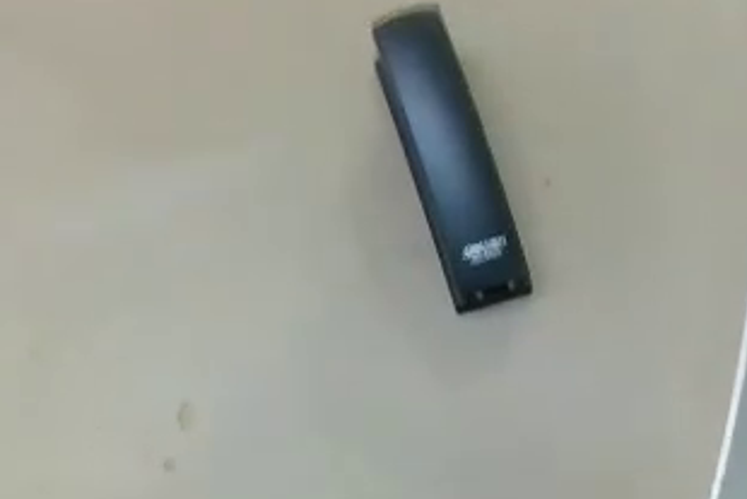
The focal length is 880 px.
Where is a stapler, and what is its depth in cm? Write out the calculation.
Pixel: (451, 153)
Edges: (411, 171), (487, 145)
Apparent size = sqrt((487 - 411)^2 + (171 - 145)^2) = 80 px
True size ≈ 3.0 cm
Distance = focal length * true size / apparent size = 880 * 3.0 / 80 = 33.0 cm
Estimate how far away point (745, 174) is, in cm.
32.4
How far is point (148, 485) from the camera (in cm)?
37.5
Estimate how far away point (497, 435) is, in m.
0.341
